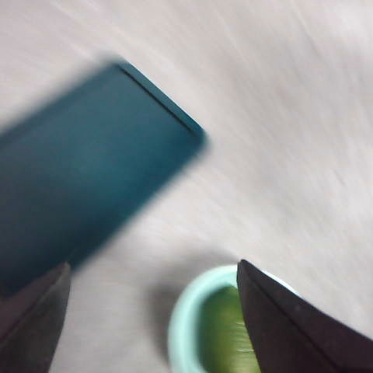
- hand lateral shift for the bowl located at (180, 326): 2.2 cm right
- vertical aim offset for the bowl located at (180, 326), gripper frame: 15.8 cm down
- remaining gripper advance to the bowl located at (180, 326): 14.9 cm
